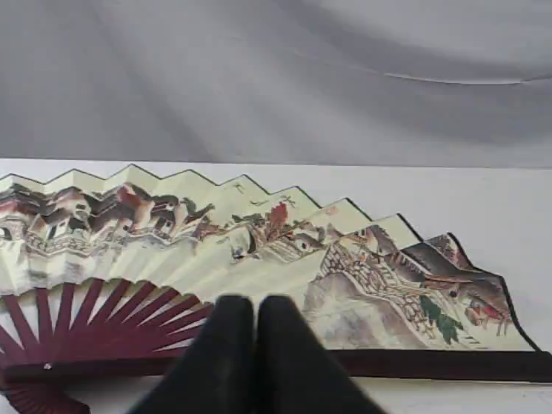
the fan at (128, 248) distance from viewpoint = 52 cm
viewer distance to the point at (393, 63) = 151 cm
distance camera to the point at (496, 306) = 47 cm
